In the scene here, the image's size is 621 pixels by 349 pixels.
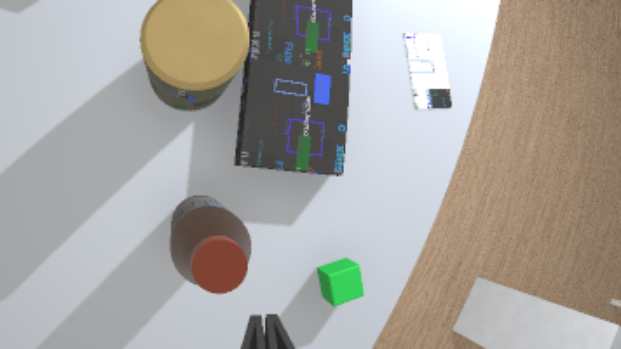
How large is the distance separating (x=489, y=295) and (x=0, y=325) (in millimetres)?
1656

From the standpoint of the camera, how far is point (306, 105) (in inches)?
13.72

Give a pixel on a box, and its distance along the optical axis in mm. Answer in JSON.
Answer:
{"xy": [297, 54], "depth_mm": 345}

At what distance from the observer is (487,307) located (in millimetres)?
1483

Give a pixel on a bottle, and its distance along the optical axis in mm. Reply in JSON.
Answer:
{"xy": [215, 253], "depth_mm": 200}

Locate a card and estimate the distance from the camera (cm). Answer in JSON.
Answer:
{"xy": [428, 70], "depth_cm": 42.9}

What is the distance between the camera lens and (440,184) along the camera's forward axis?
17.21 inches

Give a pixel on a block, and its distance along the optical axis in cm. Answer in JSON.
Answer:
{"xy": [341, 281], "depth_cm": 36.2}

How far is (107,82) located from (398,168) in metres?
0.303

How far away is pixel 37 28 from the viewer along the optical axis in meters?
0.290

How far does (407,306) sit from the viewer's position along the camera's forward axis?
150.4cm

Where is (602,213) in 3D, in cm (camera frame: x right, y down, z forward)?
(183.5, 24.7, 201.2)

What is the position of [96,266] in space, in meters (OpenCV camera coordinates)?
(-0.191, 0.087, 0.317)

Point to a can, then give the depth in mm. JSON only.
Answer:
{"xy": [192, 46], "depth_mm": 238}

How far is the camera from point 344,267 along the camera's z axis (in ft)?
1.211

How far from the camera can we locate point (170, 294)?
0.341 m

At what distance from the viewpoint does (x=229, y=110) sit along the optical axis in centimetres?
35.5
